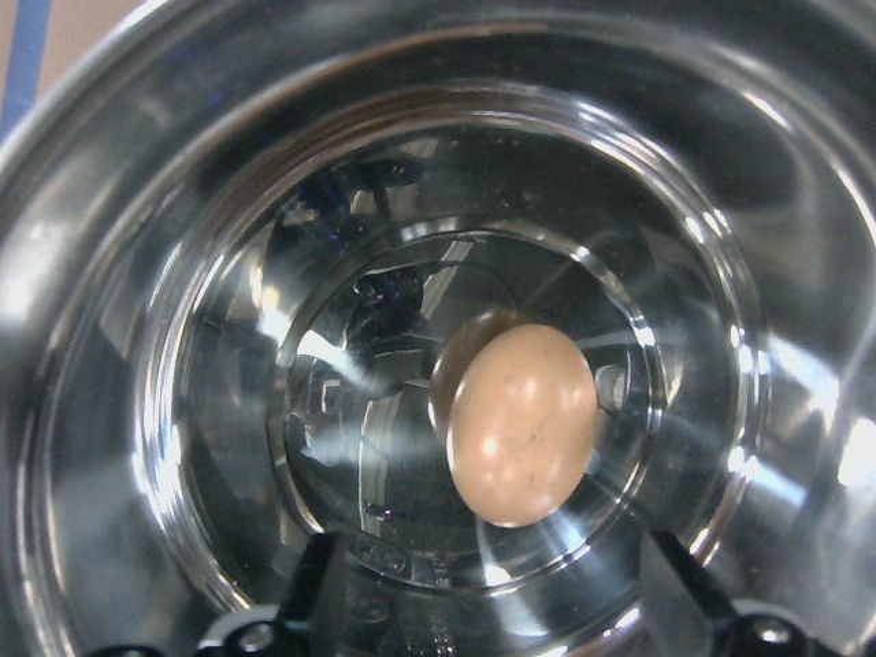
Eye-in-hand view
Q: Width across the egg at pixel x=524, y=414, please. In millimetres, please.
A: 46
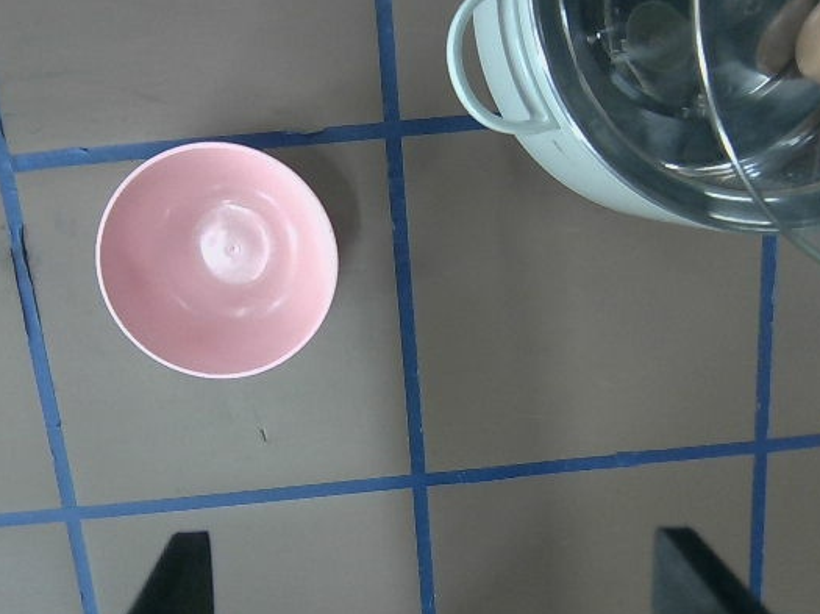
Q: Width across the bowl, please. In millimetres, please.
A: 133
